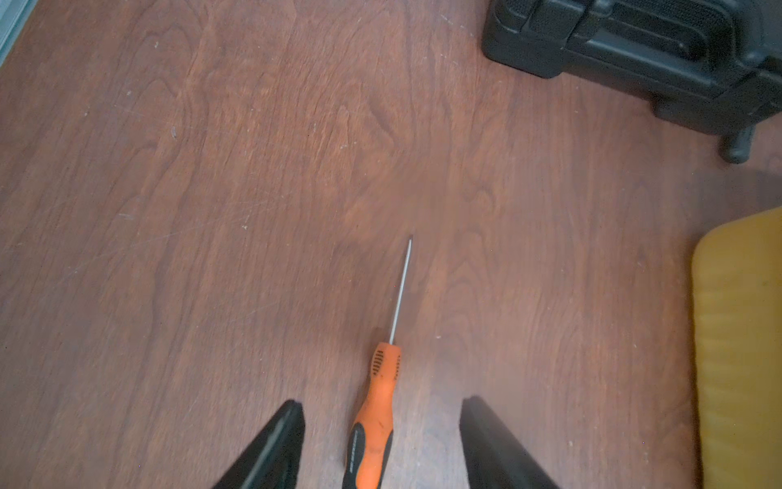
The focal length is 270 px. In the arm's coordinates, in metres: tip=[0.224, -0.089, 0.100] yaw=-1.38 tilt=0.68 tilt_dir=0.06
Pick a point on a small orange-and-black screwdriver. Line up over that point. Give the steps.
Small orange-and-black screwdriver: at (385, 364)
Going straight down, the gripper lands at: (372, 363)
Gap right in the image: about 0.007 m
Gap up in the image: about 0.000 m
Image right, in the arm's axes = (cos(yaw), sin(yaw)) = (cos(-1.38), sin(-1.38)) = (0.190, -0.982)
Image up, in the arm's axes = (-sin(yaw), cos(yaw)) = (0.982, 0.190)
Move = gap right * image right + gap up * image up = 0.007 * (0.190, -0.982) + 0.000 * (0.982, 0.190) = (0.001, -0.007) m
New position = tip + move = (0.224, -0.089) + (0.001, -0.007) = (0.225, -0.096) m
Length of the move = sqrt(0.001^2 + (-0.007)^2) = 0.007 m
Already lined up (within 0.02 m)? 0.007 < 0.02, so yes
